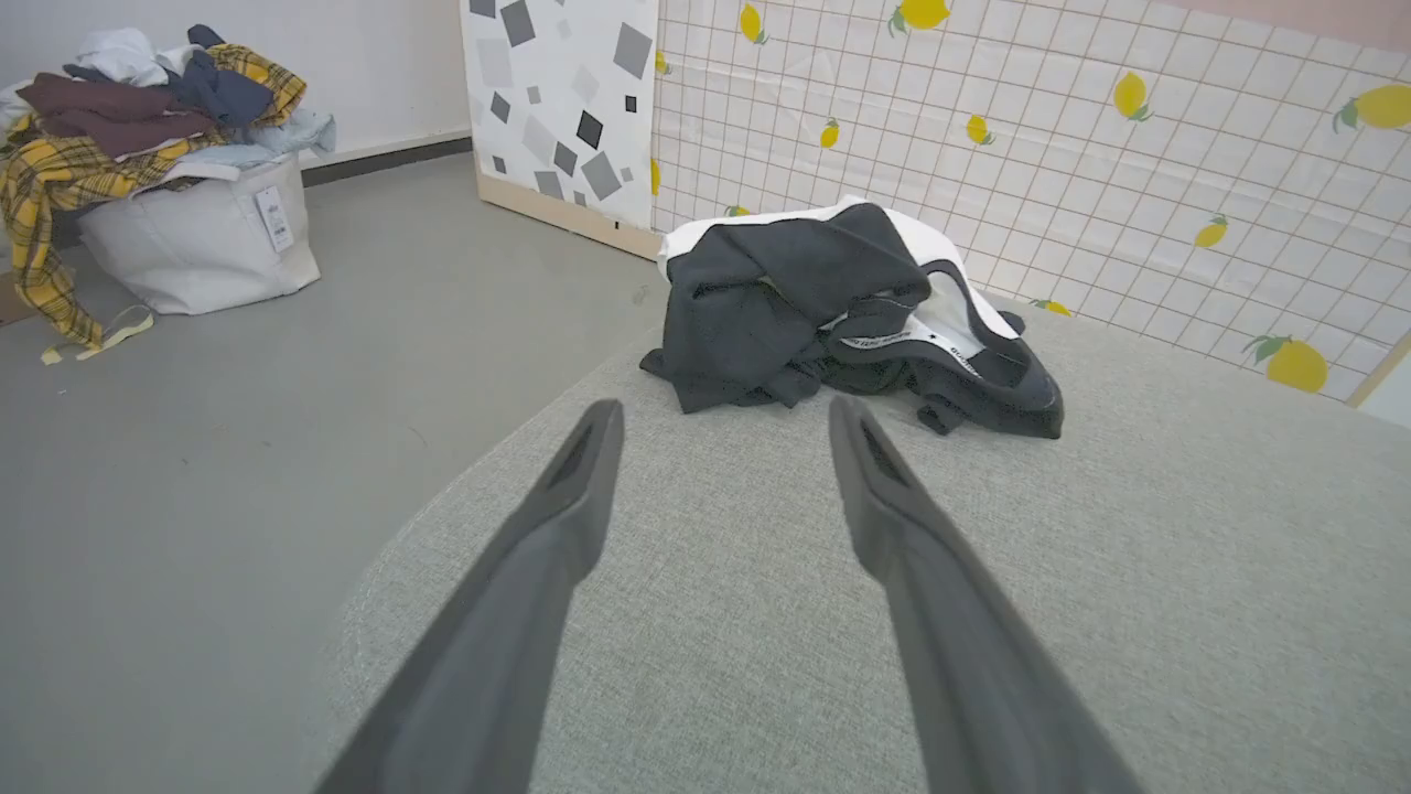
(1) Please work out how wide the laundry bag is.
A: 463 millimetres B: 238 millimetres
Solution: B
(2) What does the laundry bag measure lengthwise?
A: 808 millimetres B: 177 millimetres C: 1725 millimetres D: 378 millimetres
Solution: D
